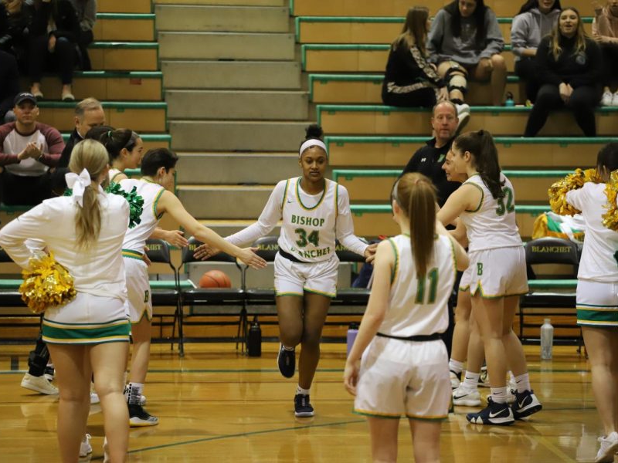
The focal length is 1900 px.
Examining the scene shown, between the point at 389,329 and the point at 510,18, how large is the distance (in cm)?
1717

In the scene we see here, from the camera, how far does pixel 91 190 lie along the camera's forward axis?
828 centimetres

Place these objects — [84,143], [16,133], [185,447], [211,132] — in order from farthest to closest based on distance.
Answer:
[211,132] → [16,133] → [185,447] → [84,143]

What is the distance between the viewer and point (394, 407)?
7.35m

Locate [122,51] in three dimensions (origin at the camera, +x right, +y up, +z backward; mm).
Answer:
(-2239, 2165, -22817)

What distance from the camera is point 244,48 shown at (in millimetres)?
23606

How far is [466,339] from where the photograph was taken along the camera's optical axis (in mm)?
13123

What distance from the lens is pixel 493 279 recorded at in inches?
449

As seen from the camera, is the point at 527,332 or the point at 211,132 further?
the point at 211,132

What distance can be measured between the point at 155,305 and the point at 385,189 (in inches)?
143

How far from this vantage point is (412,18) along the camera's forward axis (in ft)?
66.3

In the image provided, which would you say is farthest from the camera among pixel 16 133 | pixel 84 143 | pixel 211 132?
pixel 211 132

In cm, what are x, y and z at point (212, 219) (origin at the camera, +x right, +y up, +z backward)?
(-102, 13, -2026)

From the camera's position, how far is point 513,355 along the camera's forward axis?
11.8 meters

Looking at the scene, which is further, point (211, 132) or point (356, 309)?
point (211, 132)

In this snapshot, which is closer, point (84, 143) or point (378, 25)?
point (84, 143)

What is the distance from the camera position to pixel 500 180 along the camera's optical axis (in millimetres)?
11435

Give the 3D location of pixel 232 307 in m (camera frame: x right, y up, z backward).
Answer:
(-0.75, -0.74, -18.56)

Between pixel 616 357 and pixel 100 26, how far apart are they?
14332 millimetres

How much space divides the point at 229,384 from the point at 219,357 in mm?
2351

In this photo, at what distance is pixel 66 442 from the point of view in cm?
838

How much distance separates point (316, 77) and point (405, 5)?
8.63ft

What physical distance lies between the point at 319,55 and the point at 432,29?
6.21 ft
